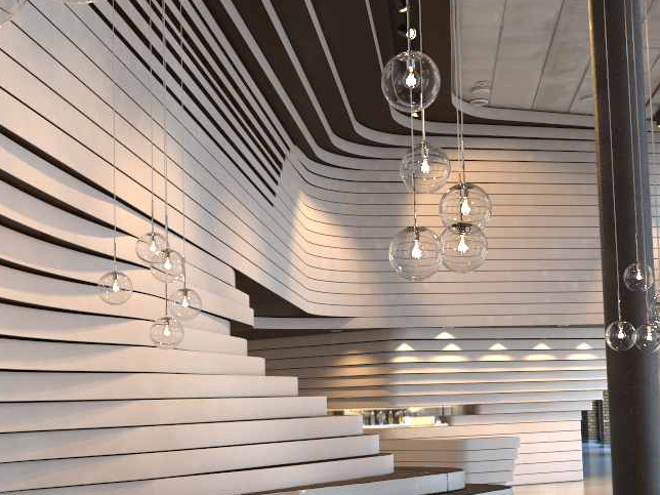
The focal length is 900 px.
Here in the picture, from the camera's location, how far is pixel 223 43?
9.16 meters

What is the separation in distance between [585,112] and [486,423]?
216 inches

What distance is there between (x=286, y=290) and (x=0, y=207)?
7189 mm

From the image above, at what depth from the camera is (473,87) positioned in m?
13.6

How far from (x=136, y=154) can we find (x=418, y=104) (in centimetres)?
395

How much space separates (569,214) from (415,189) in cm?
1233

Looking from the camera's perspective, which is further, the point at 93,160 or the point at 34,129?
the point at 93,160

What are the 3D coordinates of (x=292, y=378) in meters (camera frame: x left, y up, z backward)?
(0.33, -1.16, -7.95)

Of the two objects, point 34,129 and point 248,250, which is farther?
point 248,250

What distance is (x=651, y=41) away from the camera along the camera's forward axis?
11.9 m

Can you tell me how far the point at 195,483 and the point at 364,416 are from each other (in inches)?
367

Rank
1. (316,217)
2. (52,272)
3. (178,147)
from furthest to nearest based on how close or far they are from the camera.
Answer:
(316,217), (178,147), (52,272)

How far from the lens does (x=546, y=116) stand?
14649 millimetres

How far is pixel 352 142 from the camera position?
46.8 feet

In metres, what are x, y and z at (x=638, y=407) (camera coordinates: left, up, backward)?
(-2.19, -1.12, -6.19)

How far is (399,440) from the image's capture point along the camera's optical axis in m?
14.6

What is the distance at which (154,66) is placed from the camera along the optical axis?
22.1ft

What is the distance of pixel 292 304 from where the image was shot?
12.3m

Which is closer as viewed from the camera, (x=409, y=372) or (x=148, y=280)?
(x=148, y=280)

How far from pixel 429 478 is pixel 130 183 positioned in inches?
141

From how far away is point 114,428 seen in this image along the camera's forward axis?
5.97m

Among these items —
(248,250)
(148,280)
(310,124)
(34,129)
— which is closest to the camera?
(34,129)

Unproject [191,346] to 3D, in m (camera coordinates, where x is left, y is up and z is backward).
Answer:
(1.05, -0.76, -6.93)
